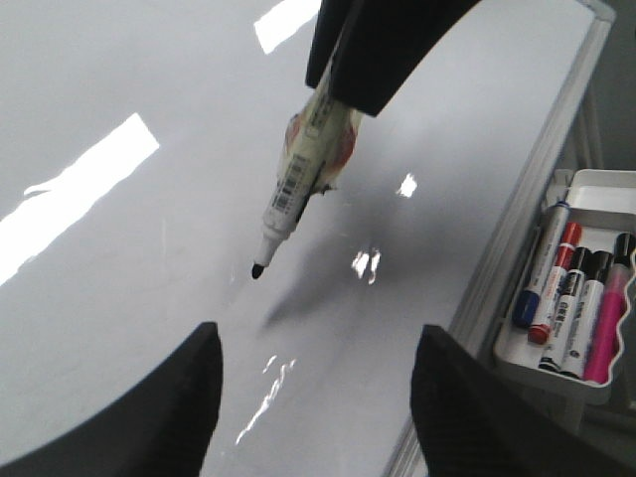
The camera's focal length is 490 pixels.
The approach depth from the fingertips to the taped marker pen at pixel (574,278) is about 303 millimetres.
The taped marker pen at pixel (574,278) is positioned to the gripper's right.
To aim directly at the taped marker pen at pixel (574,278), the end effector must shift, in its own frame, down.
